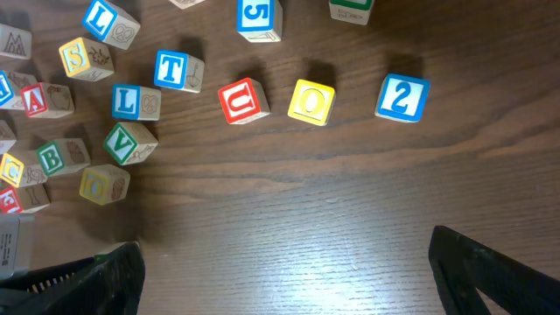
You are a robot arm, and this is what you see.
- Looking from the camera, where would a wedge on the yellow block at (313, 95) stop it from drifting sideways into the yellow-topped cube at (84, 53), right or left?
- left
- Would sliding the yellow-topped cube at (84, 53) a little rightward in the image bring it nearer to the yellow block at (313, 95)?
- yes
